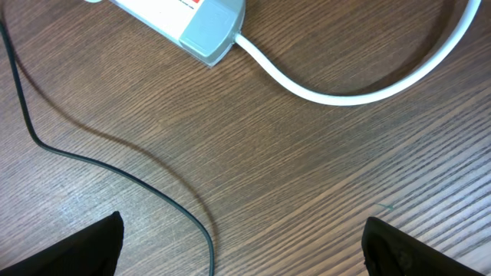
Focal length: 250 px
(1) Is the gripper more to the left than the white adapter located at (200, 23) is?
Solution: Nope.
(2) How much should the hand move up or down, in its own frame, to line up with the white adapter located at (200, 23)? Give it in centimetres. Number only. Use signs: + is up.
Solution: 7.2
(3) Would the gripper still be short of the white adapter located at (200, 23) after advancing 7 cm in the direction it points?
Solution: Yep.
